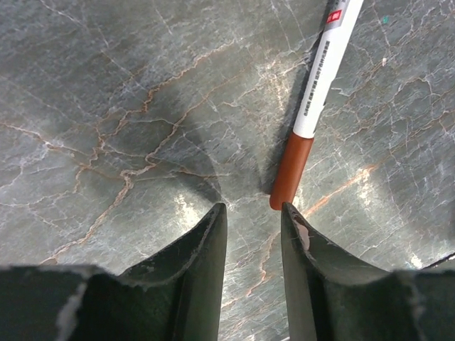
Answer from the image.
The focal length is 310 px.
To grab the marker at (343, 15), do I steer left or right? right
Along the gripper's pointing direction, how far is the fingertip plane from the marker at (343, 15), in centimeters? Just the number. 3.6
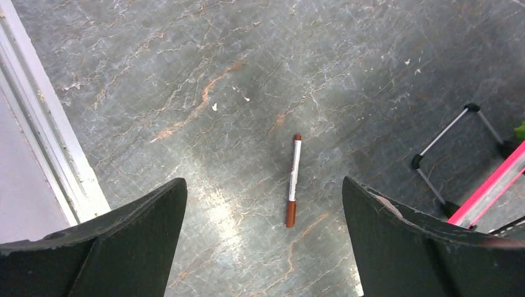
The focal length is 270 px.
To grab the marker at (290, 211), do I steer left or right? right
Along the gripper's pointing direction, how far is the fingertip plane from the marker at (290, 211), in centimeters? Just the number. 10.5
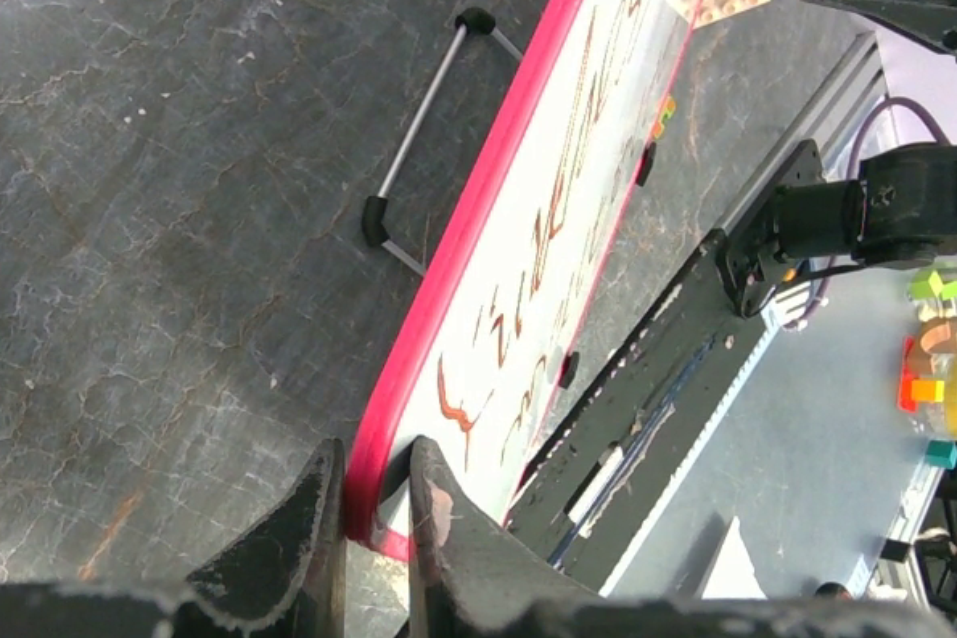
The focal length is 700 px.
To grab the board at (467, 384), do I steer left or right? right
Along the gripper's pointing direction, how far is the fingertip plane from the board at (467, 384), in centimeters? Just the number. 1.7
